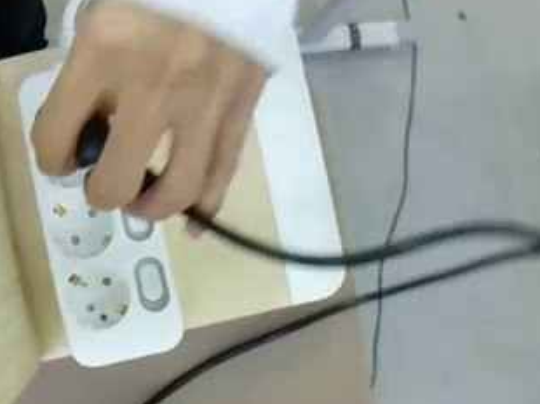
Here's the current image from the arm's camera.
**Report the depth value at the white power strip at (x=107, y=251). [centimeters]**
35.3 cm

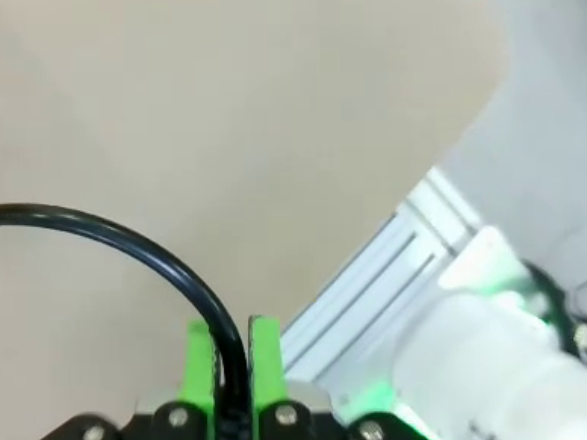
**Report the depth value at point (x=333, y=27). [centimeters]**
35.4 cm

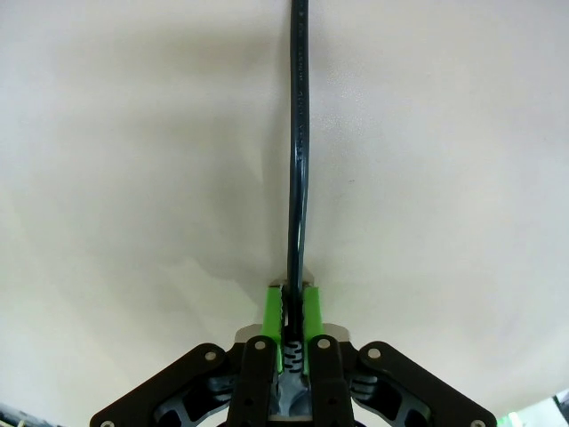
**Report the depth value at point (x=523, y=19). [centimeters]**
10.5 cm

